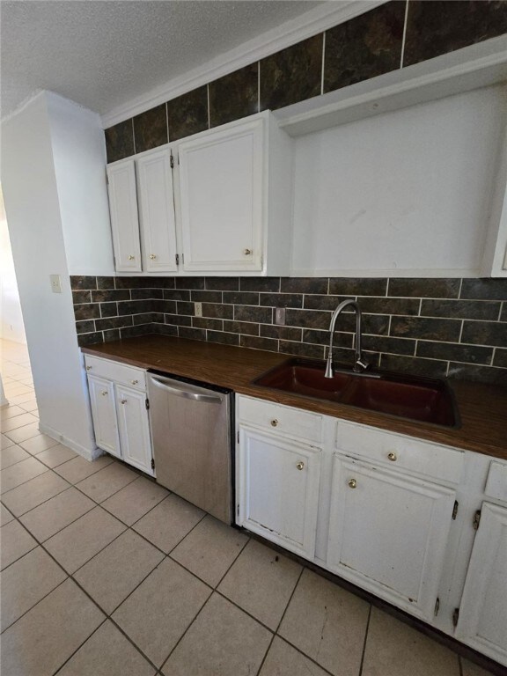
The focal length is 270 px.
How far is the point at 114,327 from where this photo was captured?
2127mm

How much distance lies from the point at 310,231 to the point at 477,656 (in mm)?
1941

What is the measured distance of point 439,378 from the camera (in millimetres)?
1312

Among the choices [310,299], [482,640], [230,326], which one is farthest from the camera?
[230,326]

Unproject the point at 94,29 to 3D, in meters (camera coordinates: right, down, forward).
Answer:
(-0.70, -1.36, 1.21)

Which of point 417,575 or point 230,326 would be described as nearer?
point 417,575

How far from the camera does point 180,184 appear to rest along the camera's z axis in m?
1.59

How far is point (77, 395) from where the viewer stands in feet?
6.63

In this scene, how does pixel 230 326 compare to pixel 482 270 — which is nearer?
pixel 482 270

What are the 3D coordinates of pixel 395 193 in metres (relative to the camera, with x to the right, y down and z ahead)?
(0.70, -0.71, 1.34)

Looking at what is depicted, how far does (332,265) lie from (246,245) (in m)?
0.51

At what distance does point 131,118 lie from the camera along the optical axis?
1774mm

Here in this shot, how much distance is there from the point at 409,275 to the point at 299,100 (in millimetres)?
945

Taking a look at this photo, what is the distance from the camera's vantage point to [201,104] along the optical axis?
1481 millimetres

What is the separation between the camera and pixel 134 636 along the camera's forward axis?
107cm

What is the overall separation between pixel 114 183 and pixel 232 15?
1192 millimetres

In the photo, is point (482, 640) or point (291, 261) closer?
point (482, 640)

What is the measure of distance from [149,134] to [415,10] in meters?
1.44

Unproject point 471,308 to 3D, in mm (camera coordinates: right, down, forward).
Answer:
(987, -134, 1240)

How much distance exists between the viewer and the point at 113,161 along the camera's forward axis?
1.91 metres

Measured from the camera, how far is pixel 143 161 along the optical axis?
5.67 feet

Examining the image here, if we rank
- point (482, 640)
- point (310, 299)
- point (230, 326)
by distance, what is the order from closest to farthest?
point (482, 640)
point (310, 299)
point (230, 326)

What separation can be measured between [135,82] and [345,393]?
6.78ft
